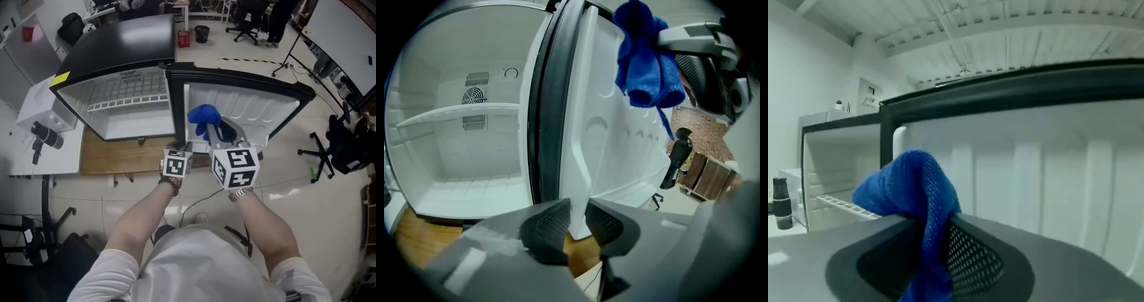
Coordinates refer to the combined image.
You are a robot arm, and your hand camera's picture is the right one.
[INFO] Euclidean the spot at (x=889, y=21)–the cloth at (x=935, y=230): 257 centimeters.
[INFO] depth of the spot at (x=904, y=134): 17 centimeters.
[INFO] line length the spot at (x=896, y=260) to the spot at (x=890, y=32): 278 centimeters.
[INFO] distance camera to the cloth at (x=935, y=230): 9 centimeters.
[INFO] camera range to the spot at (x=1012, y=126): 13 centimeters.
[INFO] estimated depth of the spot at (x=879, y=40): 199 centimeters.
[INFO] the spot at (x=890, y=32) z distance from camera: 191 centimeters.
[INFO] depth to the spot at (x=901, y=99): 18 centimeters.
